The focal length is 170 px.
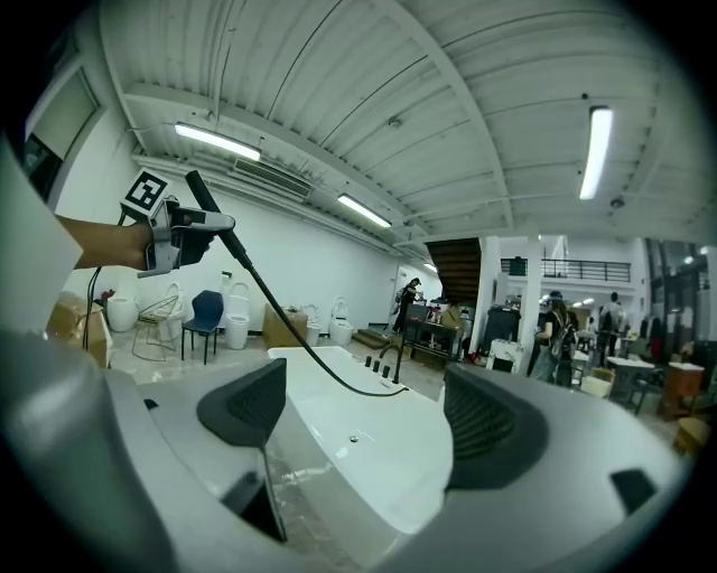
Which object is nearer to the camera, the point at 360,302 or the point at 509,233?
the point at 509,233

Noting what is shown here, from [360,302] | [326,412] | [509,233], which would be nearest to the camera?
[326,412]

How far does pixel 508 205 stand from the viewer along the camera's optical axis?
179.1 centimetres

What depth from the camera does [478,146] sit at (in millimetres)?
1258

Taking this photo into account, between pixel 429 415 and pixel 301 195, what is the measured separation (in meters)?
3.21

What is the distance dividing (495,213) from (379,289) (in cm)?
339.4

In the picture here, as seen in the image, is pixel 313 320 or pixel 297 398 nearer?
pixel 297 398

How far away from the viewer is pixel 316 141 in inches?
65.46

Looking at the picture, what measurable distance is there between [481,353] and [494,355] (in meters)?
0.76

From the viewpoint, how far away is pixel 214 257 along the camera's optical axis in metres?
2.33

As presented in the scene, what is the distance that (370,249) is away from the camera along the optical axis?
4.58m

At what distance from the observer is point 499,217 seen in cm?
233.8

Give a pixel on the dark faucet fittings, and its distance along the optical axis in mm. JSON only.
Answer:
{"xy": [385, 370], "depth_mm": 1158}

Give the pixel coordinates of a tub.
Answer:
(375,457)

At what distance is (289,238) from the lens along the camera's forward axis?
3.17 metres

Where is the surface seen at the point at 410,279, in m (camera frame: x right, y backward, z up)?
(1.772, -5.858, 0.171)

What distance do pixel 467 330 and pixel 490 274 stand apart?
132.9 centimetres

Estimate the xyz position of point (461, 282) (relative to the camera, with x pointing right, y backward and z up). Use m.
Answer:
(2.738, -4.219, 0.039)

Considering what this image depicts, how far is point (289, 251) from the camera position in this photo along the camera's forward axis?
318.7 cm
